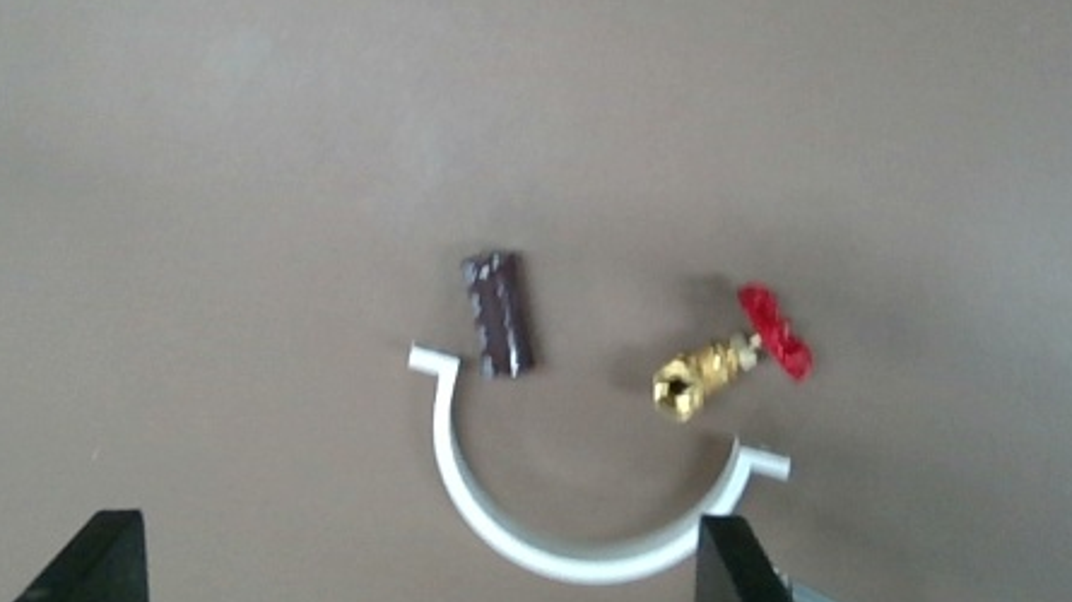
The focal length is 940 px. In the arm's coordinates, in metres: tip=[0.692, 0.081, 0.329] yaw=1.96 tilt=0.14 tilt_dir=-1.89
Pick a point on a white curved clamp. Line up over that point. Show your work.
White curved clamp: at (641, 557)
Going straight down, the gripper lands at: (527, 334)
Error right in the image ≈ 0.056 m
Error up in the image ≈ -0.115 m
Image right, in the arm's axes = (cos(yaw), sin(yaw)) = (cos(1.96), sin(1.96)) = (-0.379, 0.925)
Image up, in the arm's axes = (-sin(yaw), cos(yaw)) = (-0.925, -0.379)
Move = error right × image right + error up × image up = 0.056 × (-0.379, 0.925) + (-0.115) × (-0.925, -0.379) = (0.085, 0.095) m
Target = tip + move = (0.692, 0.081) + (0.085, 0.095) = (0.777, 0.176) m
Distance to move = √(0.085² + 0.095²) = 0.127 m
Lined up before the move (within 0.02 m)? 0.127 ≥ 0.02, so no
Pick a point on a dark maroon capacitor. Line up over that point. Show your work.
Dark maroon capacitor: at (497, 285)
Going straight down, the gripper lands at: (527, 334)
Error right in the image ≈ -0.014 m
Error up in the image ≈ 0.025 m
Image right, in the arm's axes = (cos(yaw), sin(yaw)) = (cos(1.96), sin(1.96)) = (-0.379, 0.925)
Image up, in the arm's axes = (-sin(yaw), cos(yaw)) = (-0.925, -0.379)
Move = error right × image right + error up × image up = -0.014 × (-0.379, 0.925) + 0.025 × (-0.925, -0.379) = (-0.018, -0.022) m
Target = tip + move = (0.692, 0.081) + (-0.018, -0.022) = (0.674, 0.059) m
Distance to move = √((-0.018)² + (-0.022)²) = 0.028 m
Lined up before the move (within 0.02 m)? 0.028 ≥ 0.02, so no
